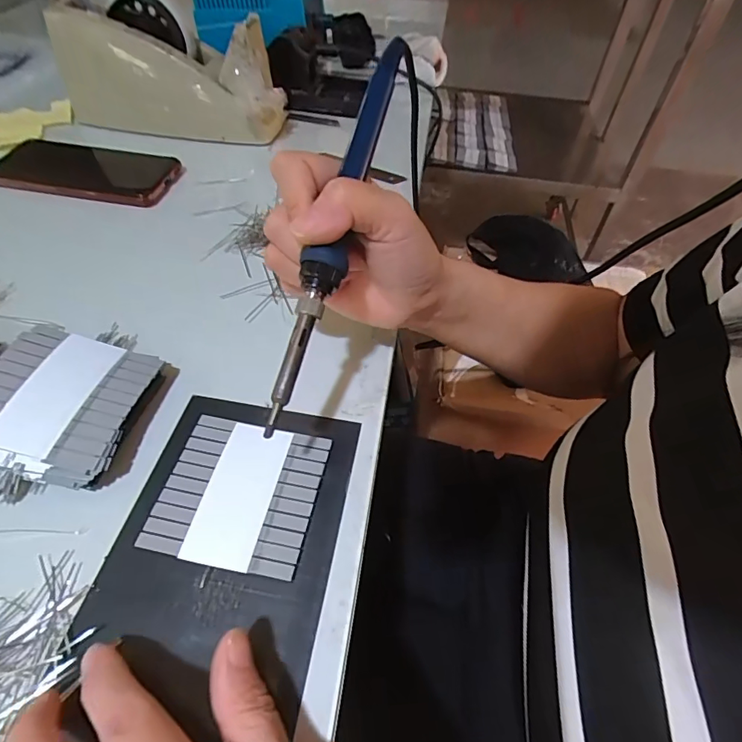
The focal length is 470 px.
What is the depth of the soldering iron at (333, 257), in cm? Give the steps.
Edges: (411, 62), (263, 435)
True size across the line of sight ~ 19.2 cm
Apparent size = sqrt((411 - 263)**2 + (435 - 62)**2) = 401 px
Distance = focal length * true size / apparent size = 470 * 19.2 / 401 = 22.5 cm
